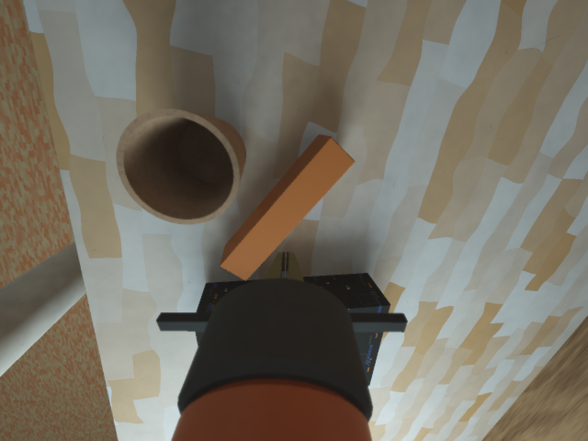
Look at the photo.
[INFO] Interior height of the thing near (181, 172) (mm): 96
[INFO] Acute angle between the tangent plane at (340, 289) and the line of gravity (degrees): 0
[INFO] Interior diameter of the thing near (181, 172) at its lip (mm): 61
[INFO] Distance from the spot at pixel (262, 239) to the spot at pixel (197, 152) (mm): 105
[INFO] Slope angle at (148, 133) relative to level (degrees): 90
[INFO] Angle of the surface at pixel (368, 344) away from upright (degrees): 90
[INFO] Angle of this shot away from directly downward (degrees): 25
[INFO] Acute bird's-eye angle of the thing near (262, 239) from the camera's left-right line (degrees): 48
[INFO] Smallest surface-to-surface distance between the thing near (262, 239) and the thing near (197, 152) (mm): 36
